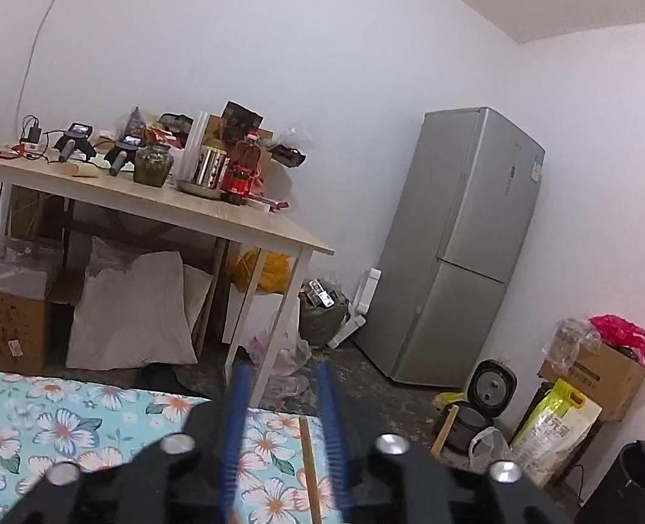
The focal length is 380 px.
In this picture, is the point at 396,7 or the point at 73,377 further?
the point at 396,7

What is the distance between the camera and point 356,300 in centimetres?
234.9

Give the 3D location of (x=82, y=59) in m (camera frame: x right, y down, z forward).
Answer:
(-1.349, -1.228, 1.631)

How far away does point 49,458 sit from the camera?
262 mm

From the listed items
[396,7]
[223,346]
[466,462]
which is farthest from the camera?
[396,7]

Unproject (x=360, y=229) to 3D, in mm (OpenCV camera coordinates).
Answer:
(243, -207, 2394)

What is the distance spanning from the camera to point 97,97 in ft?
5.645

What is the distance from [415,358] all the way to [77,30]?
2.787 meters

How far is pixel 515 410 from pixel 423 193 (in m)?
1.389

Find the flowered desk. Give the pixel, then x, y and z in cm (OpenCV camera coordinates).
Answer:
(33, 441), at (-29.8, 18.6, 27.2)

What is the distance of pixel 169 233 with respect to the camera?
169.8 centimetres

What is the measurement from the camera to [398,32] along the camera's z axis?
218.7 centimetres

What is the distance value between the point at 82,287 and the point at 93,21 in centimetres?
171.3

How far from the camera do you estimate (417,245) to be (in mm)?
2114

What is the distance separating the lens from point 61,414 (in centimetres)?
32.7

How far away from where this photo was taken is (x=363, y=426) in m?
0.088

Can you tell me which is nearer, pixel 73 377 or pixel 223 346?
pixel 73 377

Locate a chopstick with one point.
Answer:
[312,474]

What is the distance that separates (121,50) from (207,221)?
5.485ft
